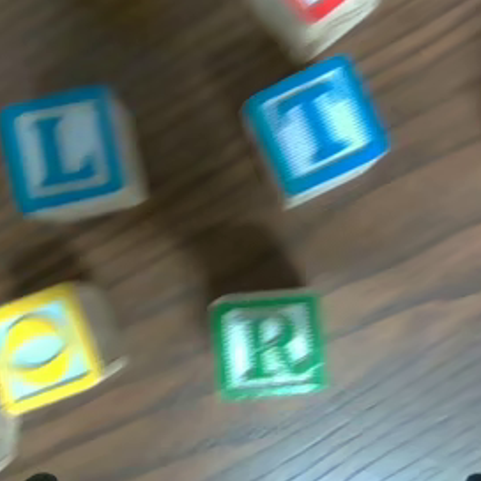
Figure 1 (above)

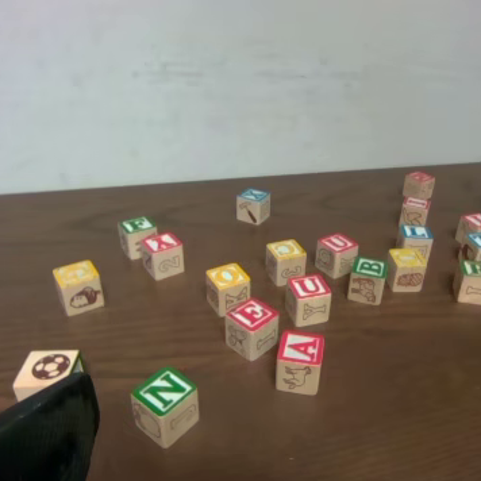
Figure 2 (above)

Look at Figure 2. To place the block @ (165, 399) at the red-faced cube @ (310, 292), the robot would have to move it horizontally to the right in the image.
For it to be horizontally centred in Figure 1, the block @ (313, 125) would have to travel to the left.
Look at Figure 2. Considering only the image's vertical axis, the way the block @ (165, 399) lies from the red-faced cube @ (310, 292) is down.
